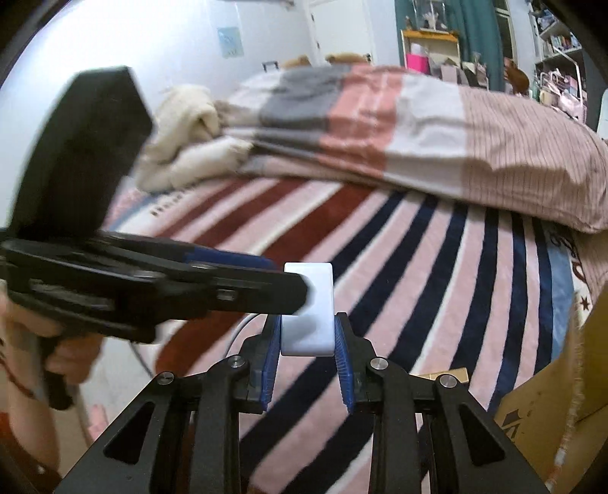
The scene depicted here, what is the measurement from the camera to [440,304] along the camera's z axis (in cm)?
25.9

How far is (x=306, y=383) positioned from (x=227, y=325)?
12.6 cm

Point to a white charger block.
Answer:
(309, 308)

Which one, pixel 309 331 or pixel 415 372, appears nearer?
pixel 309 331

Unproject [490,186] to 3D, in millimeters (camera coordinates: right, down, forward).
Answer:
(349, -136, 315)

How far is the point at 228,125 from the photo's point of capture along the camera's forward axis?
1.999ft

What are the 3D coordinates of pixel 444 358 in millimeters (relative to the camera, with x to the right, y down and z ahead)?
(158, 110, 209)

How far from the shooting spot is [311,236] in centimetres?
38.7

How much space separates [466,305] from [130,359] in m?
0.53

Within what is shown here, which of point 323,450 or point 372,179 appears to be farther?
point 372,179

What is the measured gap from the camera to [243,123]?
0.58 metres

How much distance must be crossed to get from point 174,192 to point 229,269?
2.278ft

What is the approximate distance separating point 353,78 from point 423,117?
0.24 m

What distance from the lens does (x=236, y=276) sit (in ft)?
0.27

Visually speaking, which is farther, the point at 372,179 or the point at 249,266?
the point at 372,179

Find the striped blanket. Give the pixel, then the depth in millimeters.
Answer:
[399, 243], 348 millimeters

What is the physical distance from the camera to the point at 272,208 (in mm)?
465

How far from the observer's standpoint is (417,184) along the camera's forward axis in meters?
0.41

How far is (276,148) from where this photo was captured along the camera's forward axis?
54.3cm
